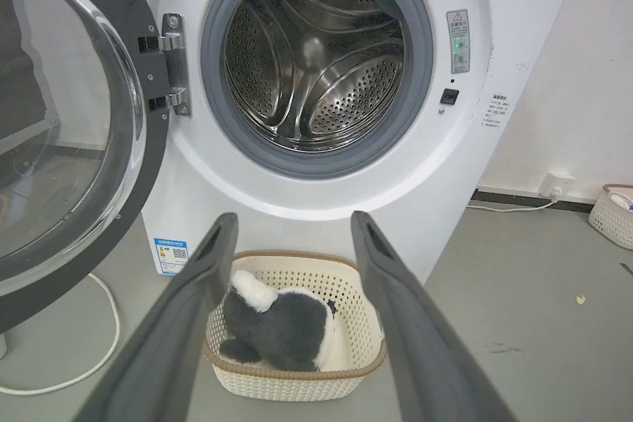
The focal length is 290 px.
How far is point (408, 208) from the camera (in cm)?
51.4
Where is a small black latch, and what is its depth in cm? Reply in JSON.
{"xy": [448, 98], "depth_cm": 42.3}
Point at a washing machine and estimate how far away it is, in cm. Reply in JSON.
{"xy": [373, 106], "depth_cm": 46.4}
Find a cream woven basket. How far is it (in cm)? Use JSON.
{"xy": [320, 273], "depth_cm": 59.1}
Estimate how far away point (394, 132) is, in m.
0.457
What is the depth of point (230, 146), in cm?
48.4
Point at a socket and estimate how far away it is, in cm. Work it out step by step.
Pixel: (558, 179)
Edge pixels: (549, 197), (563, 172)
Apparent span = √((563 − 549)² + (197 − 172)²) = 29 px
Real span ≈ 10.2 cm
Distance from the camera = focal length × real span ÷ apparent span = 290 × 10.2 ÷ 29 = 102.0 cm
